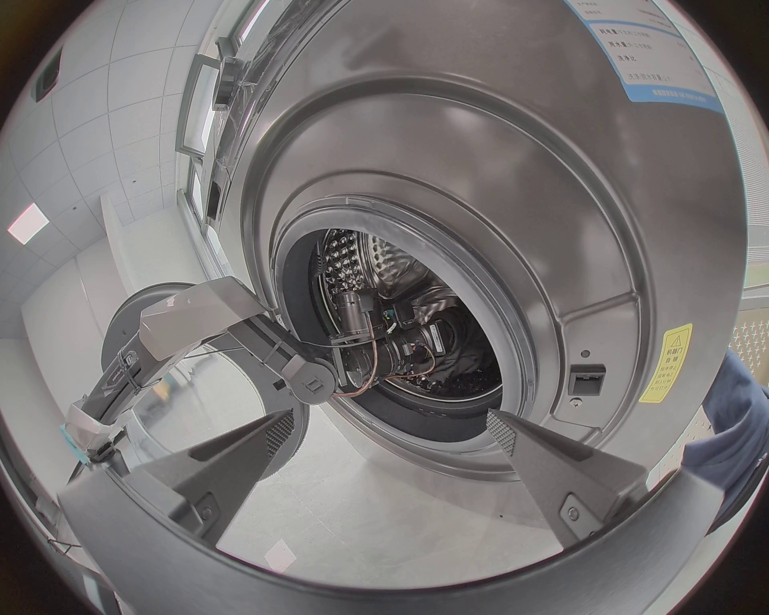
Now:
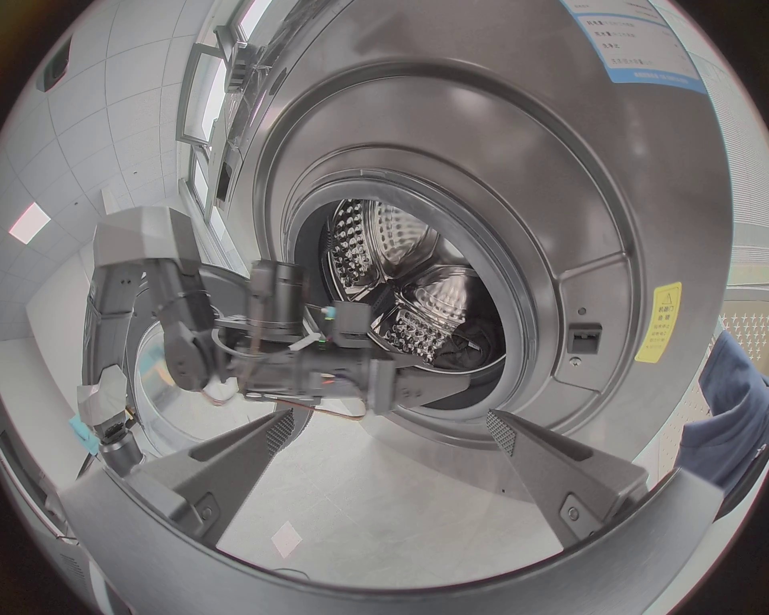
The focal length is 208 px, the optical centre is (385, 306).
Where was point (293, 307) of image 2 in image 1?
moved
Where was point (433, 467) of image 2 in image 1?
[429, 492]
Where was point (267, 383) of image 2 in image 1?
moved
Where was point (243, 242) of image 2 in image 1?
[235, 260]
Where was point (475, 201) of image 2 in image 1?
[470, 234]
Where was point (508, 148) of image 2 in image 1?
[508, 175]
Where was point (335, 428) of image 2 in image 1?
[328, 450]
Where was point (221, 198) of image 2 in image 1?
[212, 217]
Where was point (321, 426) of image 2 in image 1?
[314, 447]
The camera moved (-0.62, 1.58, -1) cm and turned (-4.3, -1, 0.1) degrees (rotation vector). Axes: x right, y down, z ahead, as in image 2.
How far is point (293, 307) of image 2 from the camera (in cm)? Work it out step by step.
Match in image 1: it moved, so can't triangulate
Estimated depth ≈ 15.9 cm
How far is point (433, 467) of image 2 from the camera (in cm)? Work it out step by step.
Match in image 1: (429, 492)
Lens distortion: too large to triangulate
Estimated depth ≈ 42.7 cm
